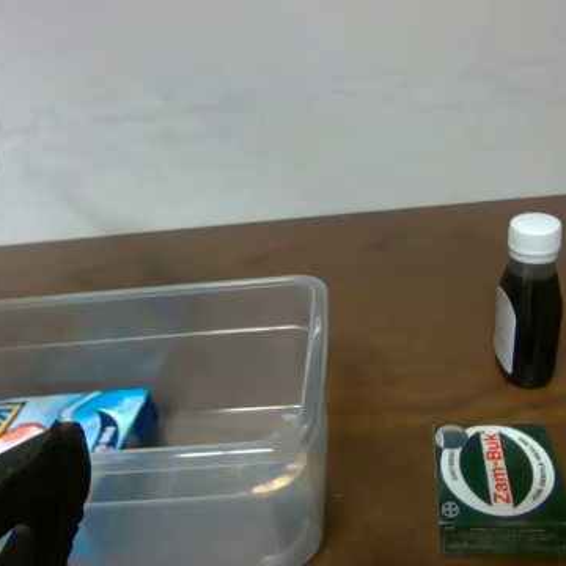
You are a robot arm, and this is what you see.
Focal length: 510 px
So if the container @ (x=235, y=315) were to go to where the white cap @ (x=535, y=239) is, what's that move in the camera's left/right, up/down and forward/back? In m, please.
right by 0.173 m, then up by 0.044 m, then back by 0.022 m

If the fingers spread to 0.05 m, is the white cap @ (x=535, y=239) narrow enough for them? Reply YES or NO.
YES

On the screen, which way vertically is the green Zam-Buk box @ (x=505, y=488) from the white cap @ (x=535, y=239)? Up or down?
down

Would a person carrying the container @ (x=235, y=315) over to the green Zam-Buk box @ (x=505, y=488) have to move it toward the right or the left side of the photo?
right

